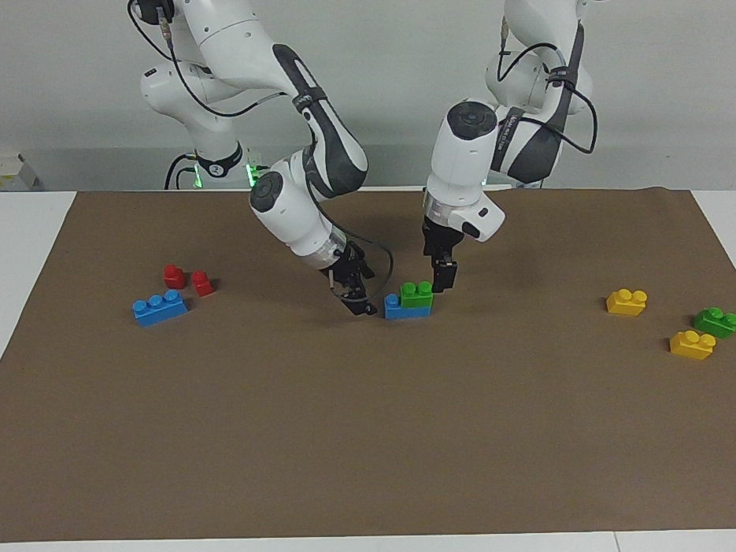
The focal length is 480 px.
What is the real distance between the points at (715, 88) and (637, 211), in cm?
96.5
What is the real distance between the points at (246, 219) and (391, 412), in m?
0.592
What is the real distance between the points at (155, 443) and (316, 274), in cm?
46.1
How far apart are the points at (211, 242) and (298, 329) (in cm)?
32.3
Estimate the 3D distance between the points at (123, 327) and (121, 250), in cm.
21.1
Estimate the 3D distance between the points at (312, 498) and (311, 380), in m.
0.215
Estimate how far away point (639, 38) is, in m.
1.601
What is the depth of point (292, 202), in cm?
75.7
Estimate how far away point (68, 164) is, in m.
1.903
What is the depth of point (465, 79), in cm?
169.0
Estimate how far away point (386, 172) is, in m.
2.033
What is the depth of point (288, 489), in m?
0.823
